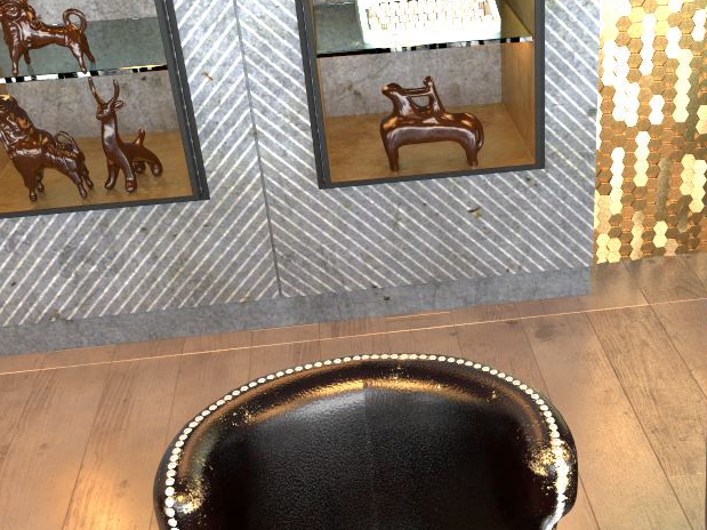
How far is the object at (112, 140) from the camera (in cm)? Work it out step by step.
Opposite edges: (114, 80), (131, 192)
Actual size ≈ 36.2 cm
Size in pixels = √((131 - 114)² + (192 - 80)²) = 113 px
Focal length ≈ 1010 px
Depth = focal length · actual size / size in pixels = 1010 · 36.2 / 113 = 323.6 cm
